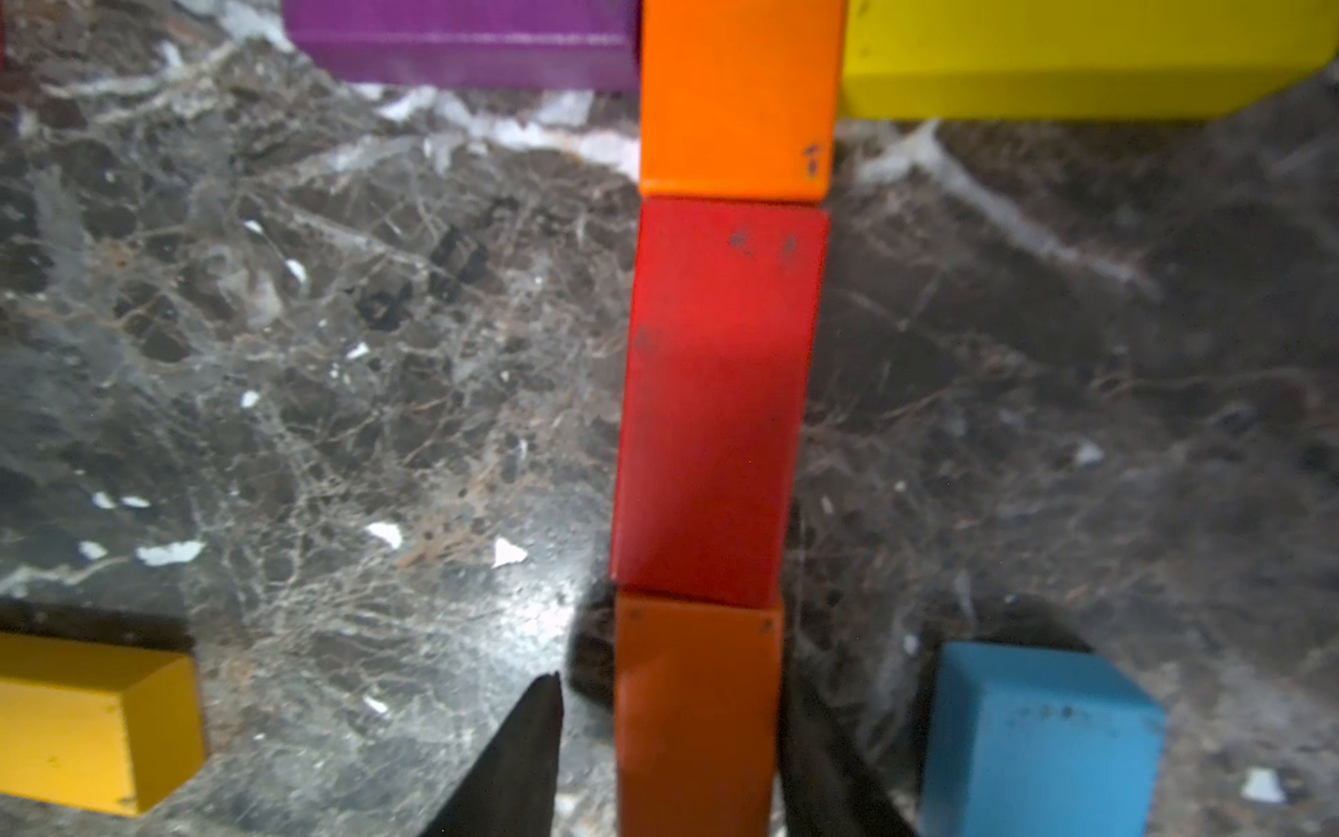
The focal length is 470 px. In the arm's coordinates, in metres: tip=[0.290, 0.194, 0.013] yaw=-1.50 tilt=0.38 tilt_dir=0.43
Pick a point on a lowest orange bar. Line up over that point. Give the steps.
Lowest orange bar: at (694, 769)
Going straight down, the gripper lands at: (666, 697)
Gap right in the picture ≈ 0.007 m
Gap up in the picture ≈ -0.004 m
Picture right, in the arm's axes = (cos(yaw), sin(yaw)) = (cos(-1.50), sin(-1.50)) = (0.071, -0.997)
Picture up, in the arm's axes = (-sin(yaw), cos(yaw)) = (0.997, 0.071)
Move = gap right × picture right + gap up × picture up = 0.007 × (0.071, -0.997) + (-0.004) × (0.997, 0.071) = (-0.003, -0.007) m
Target = tip + move = (0.290, 0.194) + (-0.003, -0.007) = (0.287, 0.187) m
Length of the move = √((-0.003)² + (-0.007)²) = 0.008 m
Lined up to begin with (within 0.02 m)? 0.008 < 0.02, so yes
